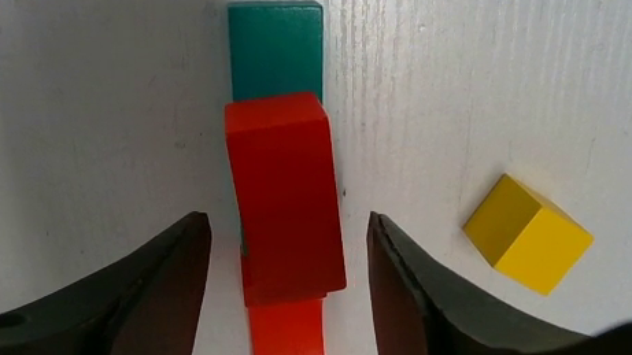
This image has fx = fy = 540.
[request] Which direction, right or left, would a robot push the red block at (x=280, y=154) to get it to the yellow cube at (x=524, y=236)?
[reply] Right
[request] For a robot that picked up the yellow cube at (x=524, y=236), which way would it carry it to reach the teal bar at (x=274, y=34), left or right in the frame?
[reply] Left
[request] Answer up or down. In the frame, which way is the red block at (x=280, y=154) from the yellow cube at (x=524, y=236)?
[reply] Up
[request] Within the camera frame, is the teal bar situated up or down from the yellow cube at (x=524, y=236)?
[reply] Up
